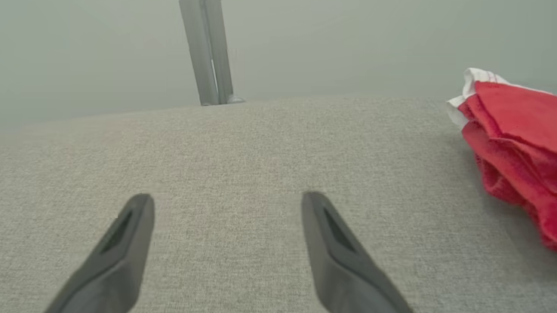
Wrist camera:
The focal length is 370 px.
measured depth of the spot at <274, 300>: 19 cm.
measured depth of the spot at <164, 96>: 70 cm.
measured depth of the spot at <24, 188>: 28 cm.
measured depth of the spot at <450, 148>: 31 cm.
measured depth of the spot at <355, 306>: 8 cm.
